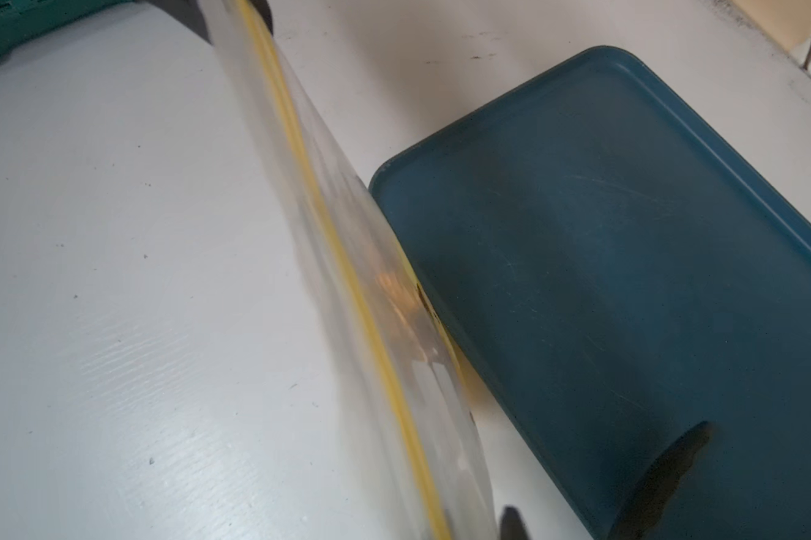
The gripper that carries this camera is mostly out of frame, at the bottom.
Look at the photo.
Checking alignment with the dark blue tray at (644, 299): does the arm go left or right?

right

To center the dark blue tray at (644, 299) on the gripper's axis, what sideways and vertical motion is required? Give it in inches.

right by 4.8in, down by 1.6in

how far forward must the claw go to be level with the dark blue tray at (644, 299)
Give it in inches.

7.8in

